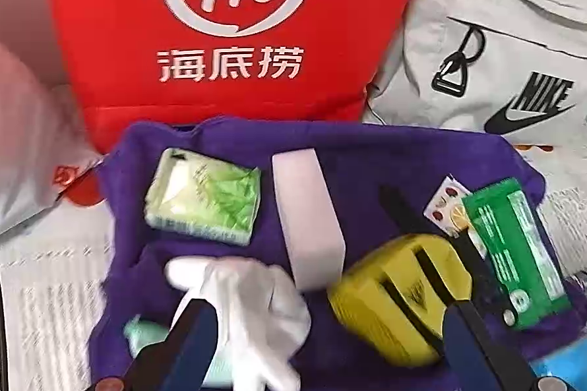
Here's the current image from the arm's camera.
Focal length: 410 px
So that the arms' paths don't cross, which object should the right-hand arm in the image handle, the white foam block seen at (312, 233) or the green wipes packet seen at (199, 194)? Format: JSON Answer: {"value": "the white foam block"}
From the camera's view, can you rule out the green wipes packet seen at (199, 194) being to the right of the white foam block seen at (312, 233)? Format: JSON Answer: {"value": "yes"}
